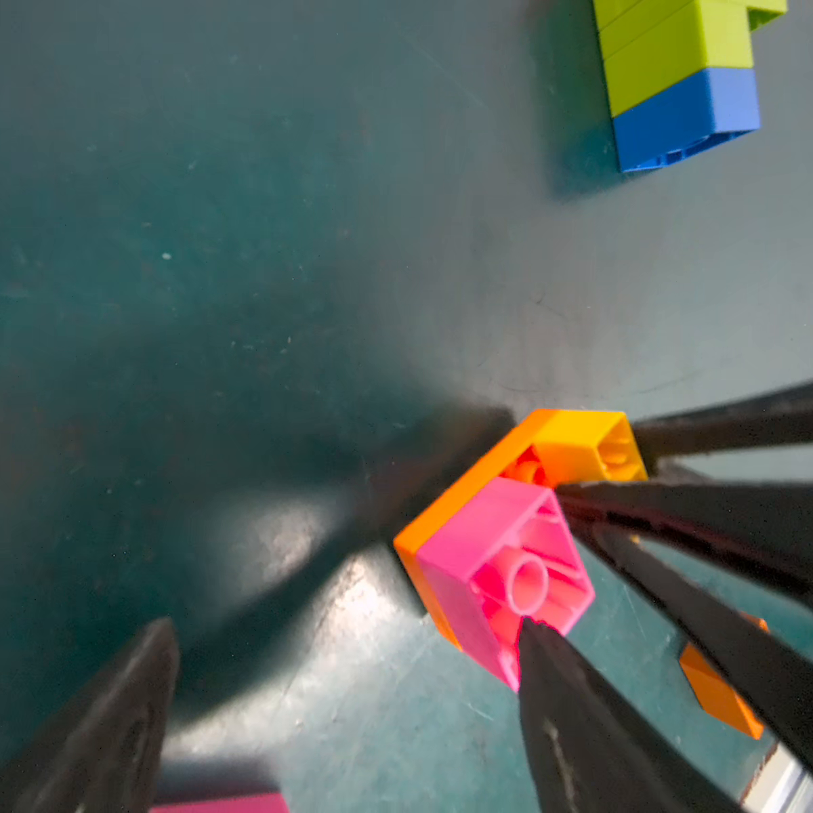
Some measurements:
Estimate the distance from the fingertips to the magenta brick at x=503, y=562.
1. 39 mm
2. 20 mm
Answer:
1. 39 mm
